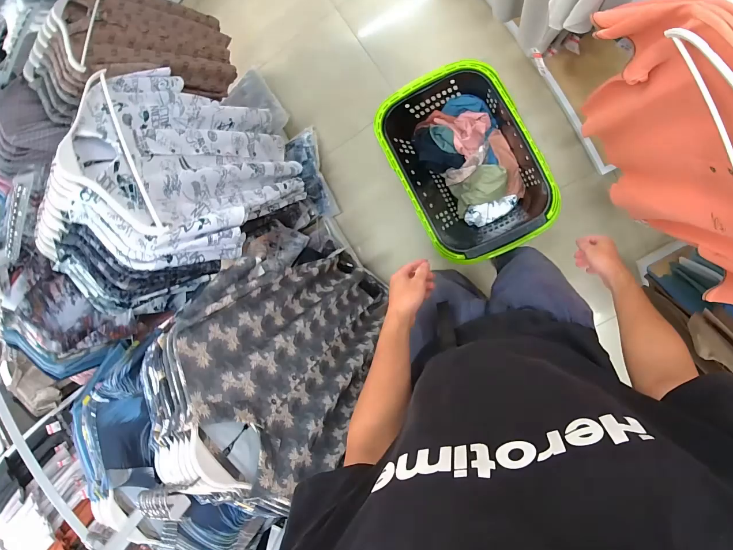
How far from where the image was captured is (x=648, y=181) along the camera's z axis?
22.38 inches

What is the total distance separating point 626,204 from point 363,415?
85.0cm

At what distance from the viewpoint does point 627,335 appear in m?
0.396

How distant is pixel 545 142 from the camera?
1246 millimetres

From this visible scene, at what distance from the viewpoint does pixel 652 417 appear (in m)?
0.207

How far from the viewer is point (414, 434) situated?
299 mm

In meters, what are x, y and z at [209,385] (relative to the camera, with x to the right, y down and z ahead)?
(-0.268, 0.173, 0.525)

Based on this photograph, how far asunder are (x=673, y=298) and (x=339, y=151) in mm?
1376

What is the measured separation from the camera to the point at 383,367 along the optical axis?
50.9cm

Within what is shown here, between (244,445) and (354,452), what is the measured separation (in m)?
0.237

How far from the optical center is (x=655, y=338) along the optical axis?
347 mm

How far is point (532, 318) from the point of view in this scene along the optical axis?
0.482 meters

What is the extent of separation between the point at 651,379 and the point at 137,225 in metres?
0.808

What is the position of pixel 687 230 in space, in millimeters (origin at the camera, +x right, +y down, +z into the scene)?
(614, -101, 473)

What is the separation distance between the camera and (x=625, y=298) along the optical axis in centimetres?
43.6

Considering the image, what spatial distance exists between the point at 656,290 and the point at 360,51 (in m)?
1.468

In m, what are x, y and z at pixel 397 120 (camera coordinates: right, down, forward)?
(0.072, -0.451, 0.962)

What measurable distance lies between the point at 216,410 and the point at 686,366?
0.682 m
